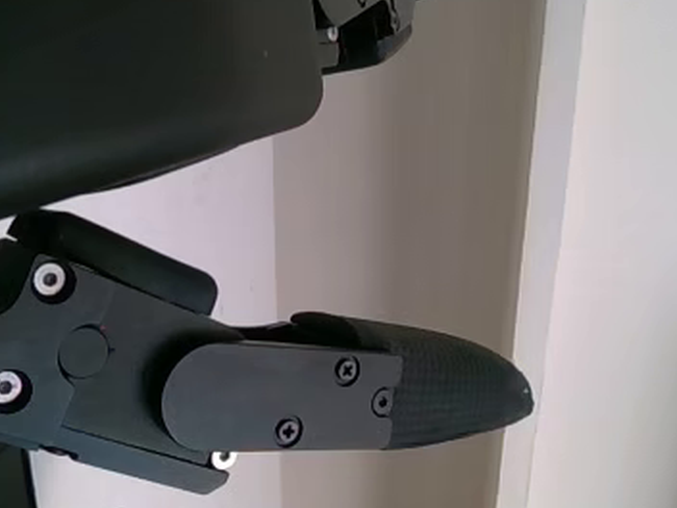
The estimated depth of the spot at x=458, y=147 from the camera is 56.7 cm.
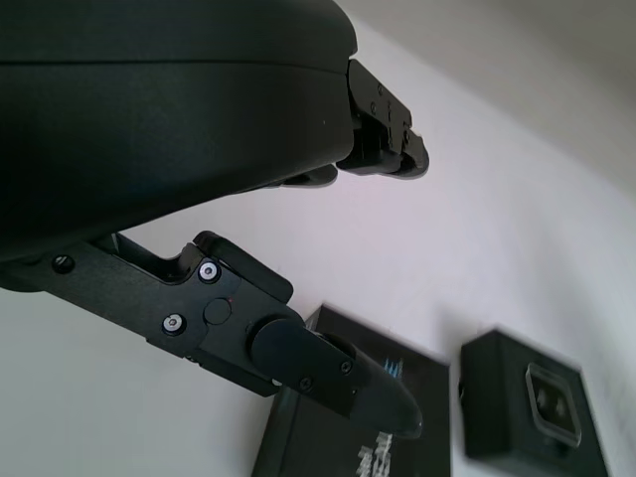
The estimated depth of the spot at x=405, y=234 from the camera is 31.4 cm.
